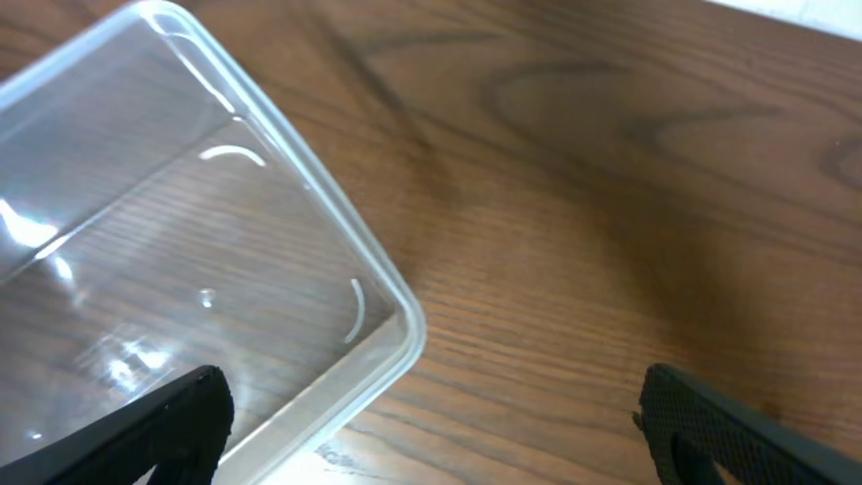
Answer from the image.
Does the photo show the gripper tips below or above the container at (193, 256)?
In the photo, the gripper tips are below the container at (193, 256).
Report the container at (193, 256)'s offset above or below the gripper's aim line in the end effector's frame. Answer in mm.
Move 47 mm down.
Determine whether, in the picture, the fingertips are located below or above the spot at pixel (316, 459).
In the picture, the fingertips are above the spot at pixel (316, 459).
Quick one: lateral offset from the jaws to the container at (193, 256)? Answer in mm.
My estimate is 143 mm to the left.
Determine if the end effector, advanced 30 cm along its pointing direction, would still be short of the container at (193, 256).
nope
